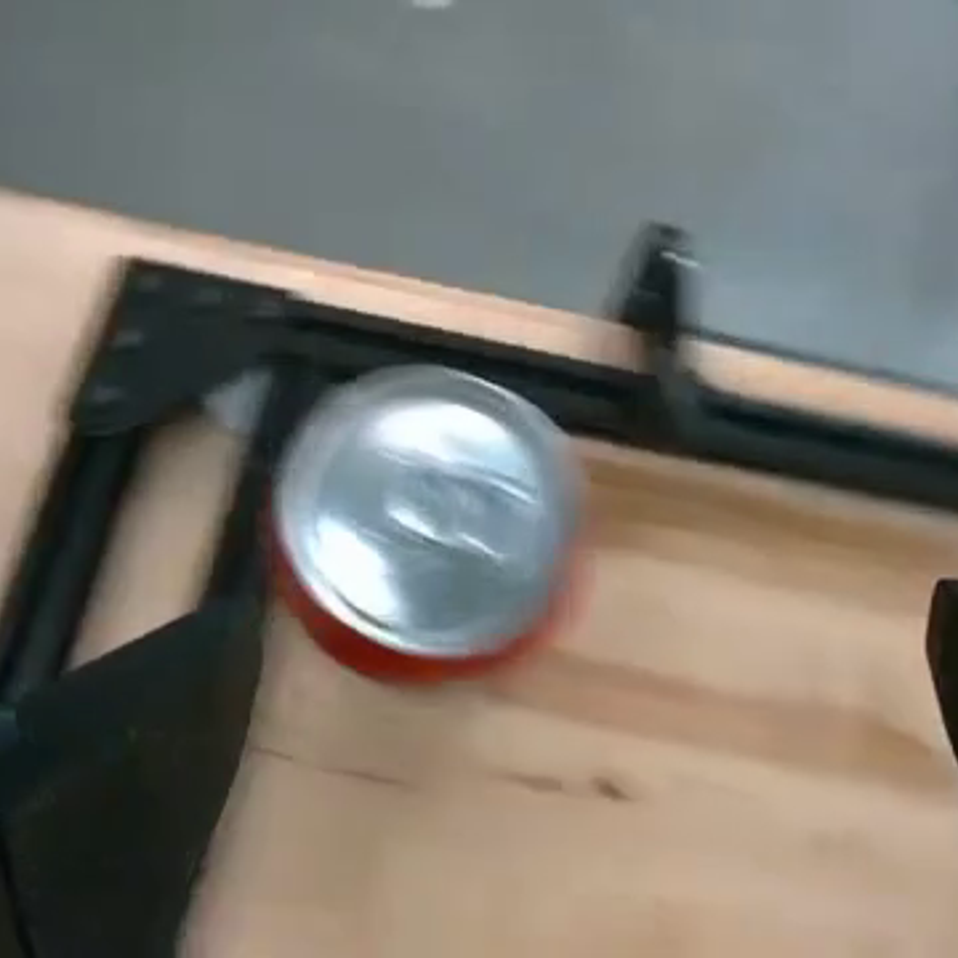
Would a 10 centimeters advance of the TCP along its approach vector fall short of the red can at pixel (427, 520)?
no

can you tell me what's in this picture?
a blurry view from a gripper looking down at a red can with a silver top, sitting on a wooden table beside a black metal frame.

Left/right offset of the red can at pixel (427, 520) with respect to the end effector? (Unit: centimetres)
2.2 centimeters left

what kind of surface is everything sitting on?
a light wooden tabletop

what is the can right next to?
the corner of a black frame

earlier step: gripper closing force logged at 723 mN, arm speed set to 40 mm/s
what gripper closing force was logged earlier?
the logged gripper closing force was 723 mN.

